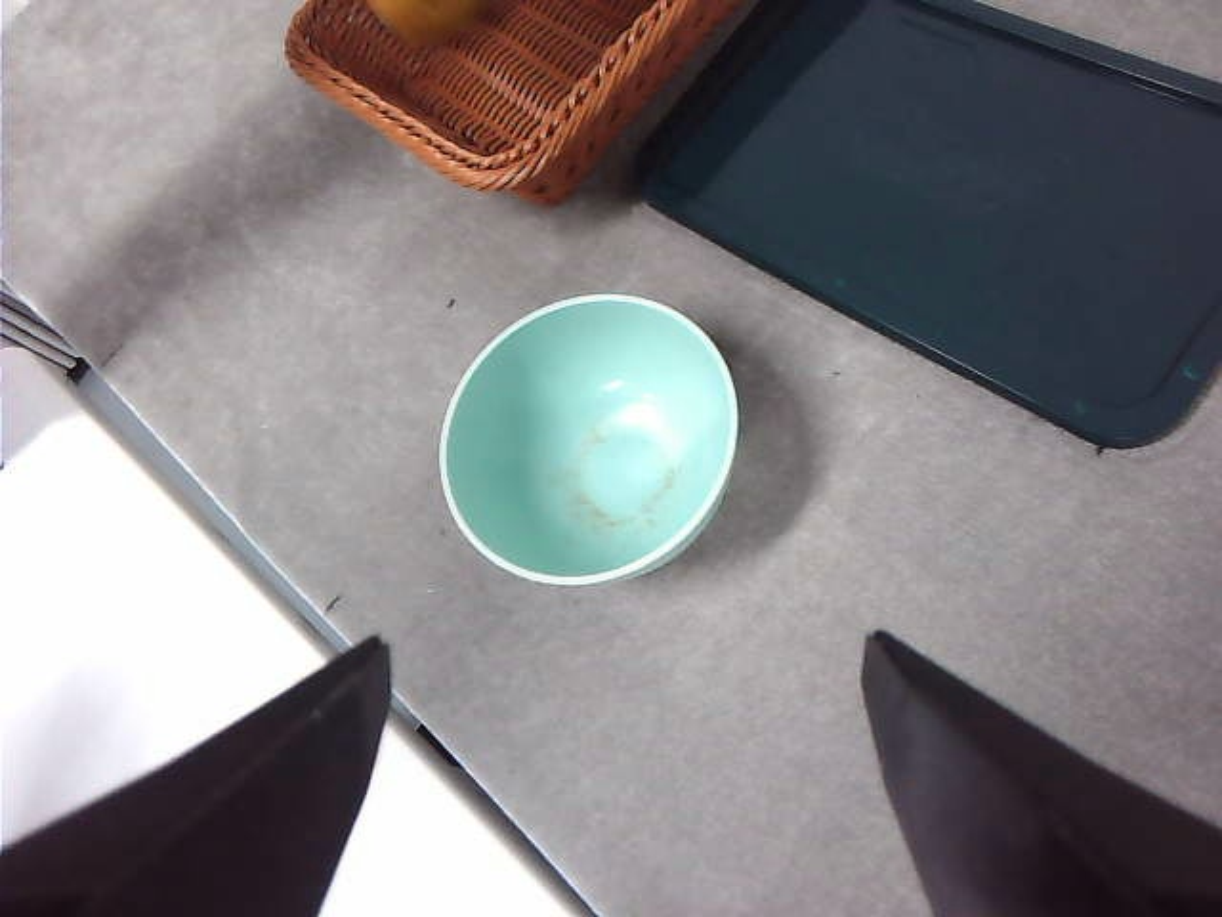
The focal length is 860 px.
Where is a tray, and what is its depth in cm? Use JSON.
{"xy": [955, 191], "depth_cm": 38.1}
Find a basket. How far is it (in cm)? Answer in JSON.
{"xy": [506, 79], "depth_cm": 47.6}
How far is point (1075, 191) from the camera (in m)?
0.37
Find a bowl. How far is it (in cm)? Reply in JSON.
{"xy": [589, 436], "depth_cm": 38.9}
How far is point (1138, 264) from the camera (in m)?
0.35
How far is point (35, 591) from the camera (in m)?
0.45
